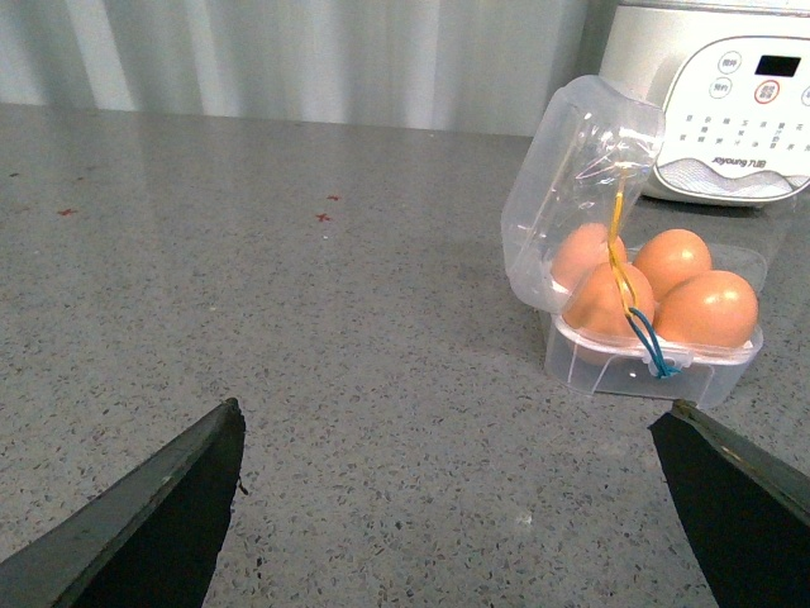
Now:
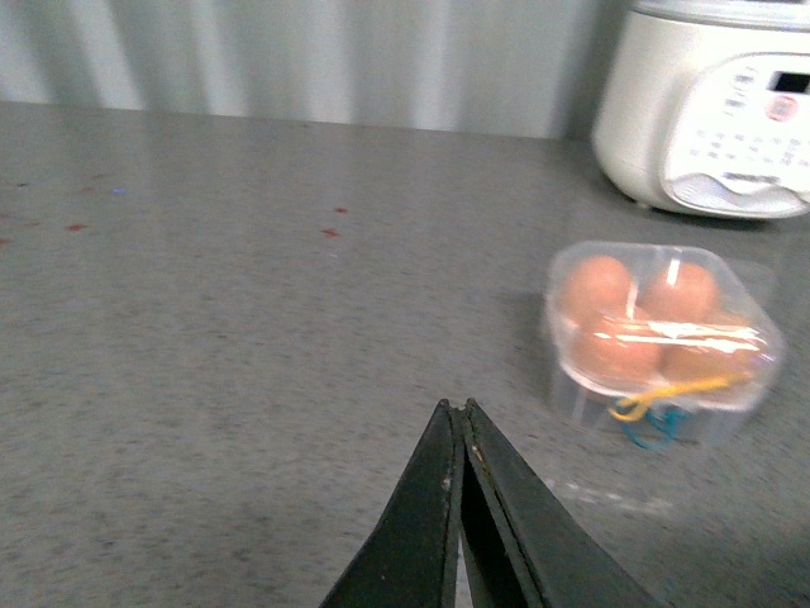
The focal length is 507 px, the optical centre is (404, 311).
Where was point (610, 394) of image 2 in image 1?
[603, 350]
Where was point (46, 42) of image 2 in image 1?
[42, 44]
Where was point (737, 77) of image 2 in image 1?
[721, 61]
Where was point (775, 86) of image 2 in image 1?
[759, 69]
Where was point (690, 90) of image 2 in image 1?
[676, 75]
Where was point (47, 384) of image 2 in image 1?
[32, 351]
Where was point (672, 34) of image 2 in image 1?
[657, 22]
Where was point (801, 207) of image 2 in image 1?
[792, 191]
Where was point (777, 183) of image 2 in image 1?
[766, 167]
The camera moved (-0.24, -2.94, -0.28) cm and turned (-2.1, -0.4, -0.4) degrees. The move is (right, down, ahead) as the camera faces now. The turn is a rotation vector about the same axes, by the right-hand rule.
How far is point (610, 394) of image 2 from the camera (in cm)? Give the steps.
In image 1: (603, 350)
Lens distortion: small
Corrected for the turn = (603, 350) rotated by (2.1, 0.4, 0.4) degrees = (606, 333)
Parallax in y = 333 - 394 = -61 px
Pixels from centre = 333 - 311 = 22 px
Depth = (focal length × move down - pixels from centre × move ahead) / parallax = (507 × (-2.94) - 22 × (-0.28)) / (-61) = (-1490.58 - (-6.16)) / (-61) = -1484.42 / (-61) = 24.3 cm
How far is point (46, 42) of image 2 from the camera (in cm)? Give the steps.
In image 1: (42, 44)
Lens distortion: small
Corrected for the turn = (42, 44) rotated by (2.1, 0.4, 0.4) degrees = (42, 19)
Parallax in y = 19 - 42 = -23 px
Pixels from centre = 19 - 311 = -292 px
Depth = (focal length × move down - pixels from centre × move ahead) / parallax = (507 × (-2.94) - (-292) × (-0.28)) / (-23) = (-1490.58 - 81.76) / (-23) = -1572.34 / (-23) = 68.4 cm
